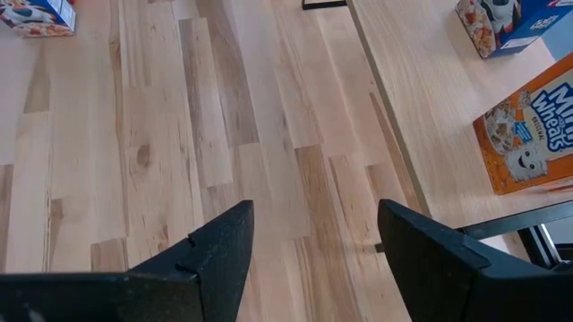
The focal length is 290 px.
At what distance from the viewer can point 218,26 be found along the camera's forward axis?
46.3 cm

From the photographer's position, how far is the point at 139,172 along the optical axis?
375 millimetres

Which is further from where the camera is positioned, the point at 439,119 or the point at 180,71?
the point at 180,71

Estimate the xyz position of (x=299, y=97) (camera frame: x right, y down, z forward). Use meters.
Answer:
(0.011, -0.095, 0.433)

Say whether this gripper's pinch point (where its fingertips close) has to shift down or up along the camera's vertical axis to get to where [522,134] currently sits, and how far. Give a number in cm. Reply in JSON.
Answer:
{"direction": "up", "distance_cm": 3.9}

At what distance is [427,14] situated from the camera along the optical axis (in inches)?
12.24

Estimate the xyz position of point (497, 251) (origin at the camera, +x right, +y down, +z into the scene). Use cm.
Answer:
(4.7, 2.0, 6.5)

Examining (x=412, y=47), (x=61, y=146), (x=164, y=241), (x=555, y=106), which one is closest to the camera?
(x=555, y=106)

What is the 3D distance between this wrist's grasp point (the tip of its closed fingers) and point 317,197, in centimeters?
27.9

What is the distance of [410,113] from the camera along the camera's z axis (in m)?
0.269

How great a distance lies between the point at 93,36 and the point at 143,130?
0.597ft

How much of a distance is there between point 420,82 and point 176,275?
28.6cm

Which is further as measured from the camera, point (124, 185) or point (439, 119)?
point (124, 185)

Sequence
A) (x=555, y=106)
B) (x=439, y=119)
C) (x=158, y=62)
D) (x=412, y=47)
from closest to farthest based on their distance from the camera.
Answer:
(x=555, y=106)
(x=439, y=119)
(x=412, y=47)
(x=158, y=62)

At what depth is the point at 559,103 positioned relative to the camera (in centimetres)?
18.9

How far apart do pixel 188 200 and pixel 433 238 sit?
342 millimetres

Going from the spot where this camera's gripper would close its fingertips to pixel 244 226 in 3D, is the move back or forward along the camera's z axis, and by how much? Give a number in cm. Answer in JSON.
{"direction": "back", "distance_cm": 1.8}

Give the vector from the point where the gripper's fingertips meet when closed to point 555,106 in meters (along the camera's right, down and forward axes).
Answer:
(0.165, -0.055, 0.082)

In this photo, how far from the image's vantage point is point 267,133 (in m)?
0.409

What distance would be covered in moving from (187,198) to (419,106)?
28.9 cm

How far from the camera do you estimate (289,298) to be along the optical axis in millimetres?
343

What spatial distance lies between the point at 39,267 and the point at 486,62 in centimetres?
53.9

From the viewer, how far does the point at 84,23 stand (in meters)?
0.442

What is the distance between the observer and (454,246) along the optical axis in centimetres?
6.8

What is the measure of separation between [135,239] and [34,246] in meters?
0.113

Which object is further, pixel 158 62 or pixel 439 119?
pixel 158 62

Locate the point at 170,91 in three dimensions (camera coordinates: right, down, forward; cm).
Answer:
(-17.5, -10.1, 41.8)
